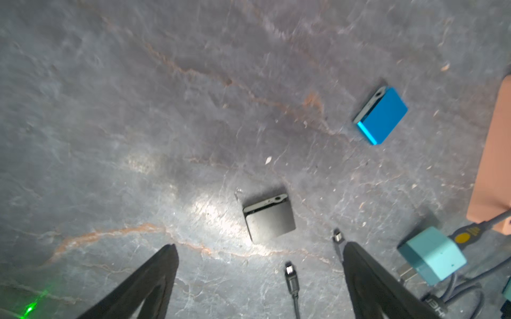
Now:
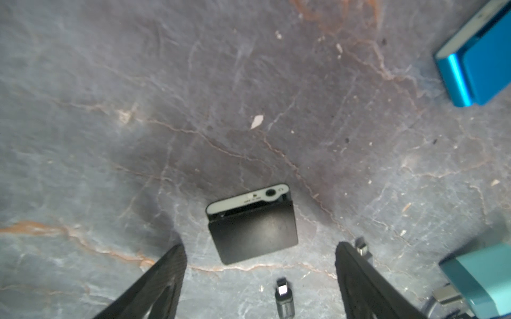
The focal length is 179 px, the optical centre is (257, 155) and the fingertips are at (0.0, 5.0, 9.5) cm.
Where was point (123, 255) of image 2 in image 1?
[192, 245]
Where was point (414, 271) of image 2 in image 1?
[381, 255]
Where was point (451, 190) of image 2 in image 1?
[387, 192]
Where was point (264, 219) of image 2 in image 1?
[275, 215]
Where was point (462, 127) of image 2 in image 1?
[380, 155]
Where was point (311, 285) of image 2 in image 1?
[309, 267]
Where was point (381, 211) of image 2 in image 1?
[346, 209]
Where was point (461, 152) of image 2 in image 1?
[384, 169]
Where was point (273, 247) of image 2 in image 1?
[281, 232]
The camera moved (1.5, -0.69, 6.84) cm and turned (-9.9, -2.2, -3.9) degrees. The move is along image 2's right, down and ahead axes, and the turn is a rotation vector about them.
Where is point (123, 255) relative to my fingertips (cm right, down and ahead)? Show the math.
Match in image 1: (192, 245)
Lens distortion: small
Without the rotation = (192, 245) rotated by (9.9, 2.2, 3.9) degrees = (199, 204)
Shift in x = 199 - 123 = 76 px
Pixels from centre = 199 - 257 = -58 px
Depth = (focal length · move right - pixels from centre · move ahead) / shift = (179 · 1.5 - (-58) · 6.84) / 76 = (268.5 - (-396.72)) / 76 = 665.22 / 76 = 8.8 cm
Right of the camera ≈ -6.6 cm
Down from the camera ≈ 4.6 cm
From the fingertips = (right, down, depth) - fingertips = (-6.6, 4.6, 8.8) - (0.0, 5.0, 9.5) = (-6.6, -0.4, -0.7) cm
If I closed now, would that point be between the fingertips? no
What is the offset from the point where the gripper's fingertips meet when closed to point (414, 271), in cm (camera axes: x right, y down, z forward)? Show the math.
Match in image 1: (381, 255)
Lens distortion: small
Without the rotation = (381, 255) rotated by (9.9, 2.2, 3.9) degrees = (375, 227)
Shift in y = 227 - 271 = -44 px
Pixels from centre = 227 - 155 = 72 px
Depth = (focal length · move down - pixels from centre · move ahead) / shift = (179 · (-0.69) - 72 · 6.84) / (-44) = (-123.51 - 492.48) / (-44) = -615.99 / (-44) = 14.0 cm
Right of the camera ≈ 12.4 cm
Down from the camera ≈ 8.6 cm
From the fingertips = (right, down, depth) - fingertips = (12.4, 8.6, 14.0) - (0.0, 5.0, 9.5) = (12.4, 3.6, 4.5) cm
If I closed now, would that point be between the fingertips? no
